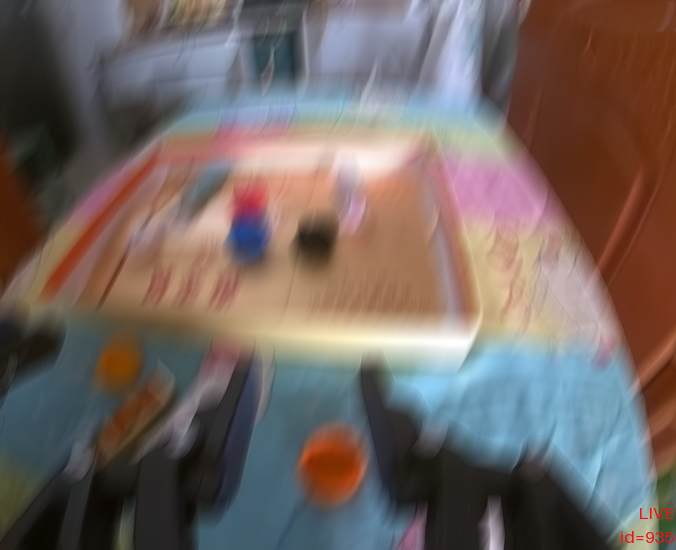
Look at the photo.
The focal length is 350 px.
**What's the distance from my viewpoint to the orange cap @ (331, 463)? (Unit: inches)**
approximately 5.9 inches

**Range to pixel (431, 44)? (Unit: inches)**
approximately 51.7 inches

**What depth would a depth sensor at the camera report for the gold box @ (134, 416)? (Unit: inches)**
approximately 6.1 inches

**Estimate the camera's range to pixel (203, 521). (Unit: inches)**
approximately 5.2 inches

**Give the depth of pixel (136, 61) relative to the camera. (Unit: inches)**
approximately 54.2 inches

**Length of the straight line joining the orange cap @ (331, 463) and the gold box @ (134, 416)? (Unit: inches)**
approximately 4.2 inches

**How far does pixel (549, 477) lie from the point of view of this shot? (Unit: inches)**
approximately 2.4 inches

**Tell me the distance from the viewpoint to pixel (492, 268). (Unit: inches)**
approximately 9.9 inches

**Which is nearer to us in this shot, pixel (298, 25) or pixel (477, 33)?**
pixel (477, 33)

